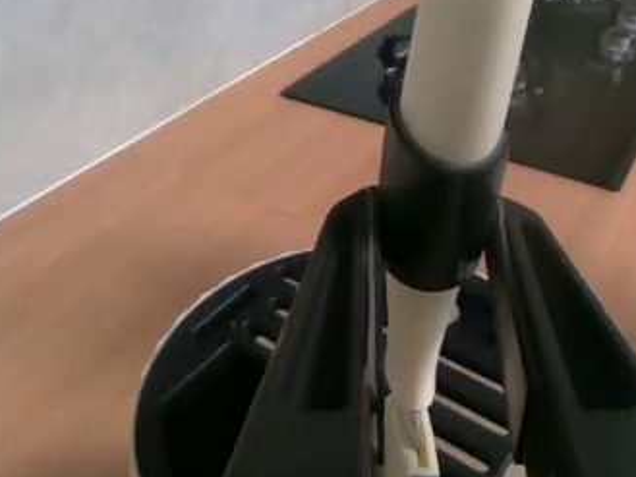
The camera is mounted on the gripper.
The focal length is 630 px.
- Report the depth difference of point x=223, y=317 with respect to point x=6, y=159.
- Approx. -436 millimeters.
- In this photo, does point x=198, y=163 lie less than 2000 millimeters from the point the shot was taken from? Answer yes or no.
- Yes.
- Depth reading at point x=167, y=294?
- Approx. 515 millimeters.
